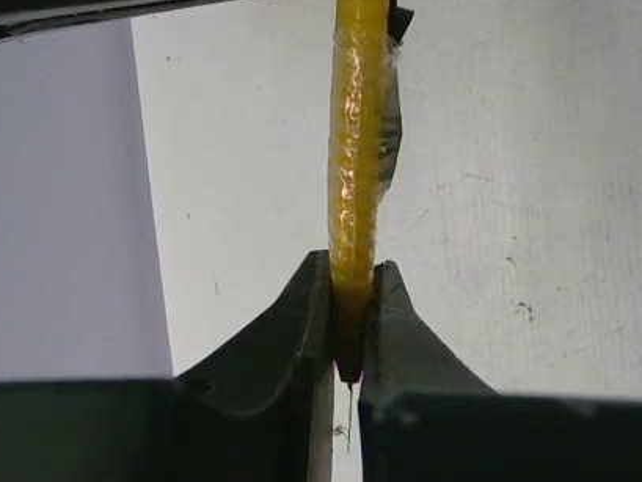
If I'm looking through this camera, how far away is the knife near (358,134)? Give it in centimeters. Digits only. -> 10.9
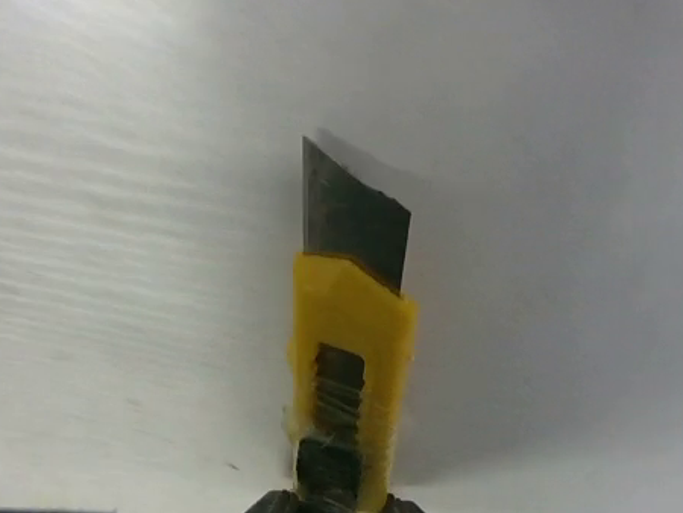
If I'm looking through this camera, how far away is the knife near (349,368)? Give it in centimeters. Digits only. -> 9.7
